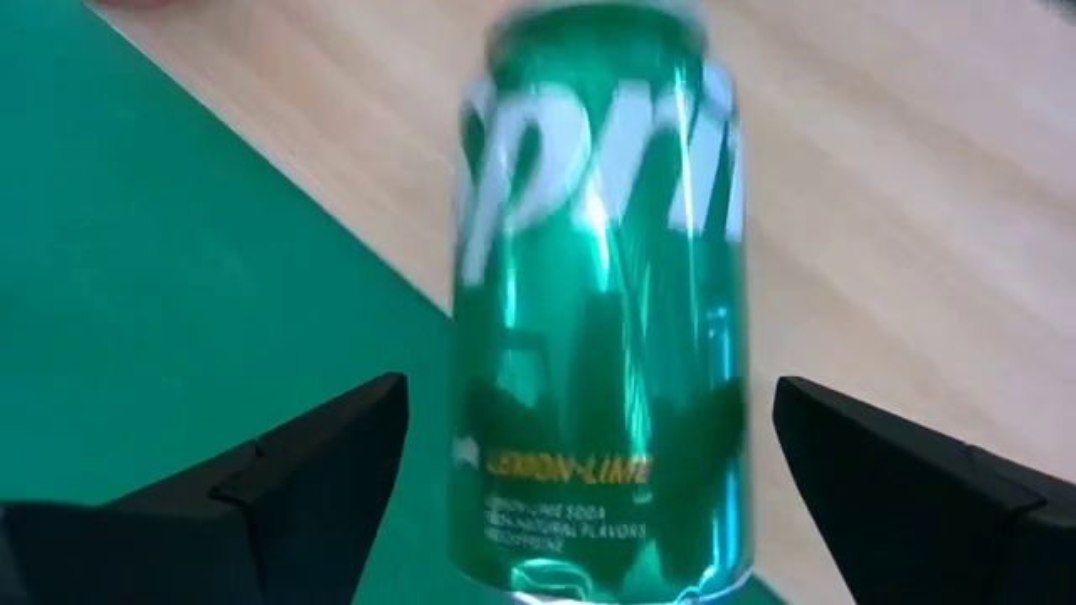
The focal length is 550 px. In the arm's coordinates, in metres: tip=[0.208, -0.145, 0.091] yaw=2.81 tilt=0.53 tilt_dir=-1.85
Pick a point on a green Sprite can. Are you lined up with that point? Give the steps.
Green Sprite can: at (599, 498)
Spot straight below the gripper: (600, 398)
Gap right in the image ≈ -0.001 m
Gap up in the image ≈ -0.014 m
Image right, in the arm's axes = (cos(yaw), sin(yaw)) = (cos(2.81), sin(2.81)) = (-0.946, 0.326)
Image up, in the arm's axes = (-sin(yaw), cos(yaw)) = (-0.326, -0.946)
Move = gap right · image right + gap up · image up = -0.001 · (-0.946, 0.326) + (-0.014) · (-0.326, -0.946) = (0.006, 0.013) m
Target = tip + move = (0.208, -0.145) + (0.006, 0.013) = (0.214, -0.132) m
Distance to move = √(0.006² + 0.013²) = 0.014 m
Lined up (within 0.02 m)? 0.014 < 0.02, so yes
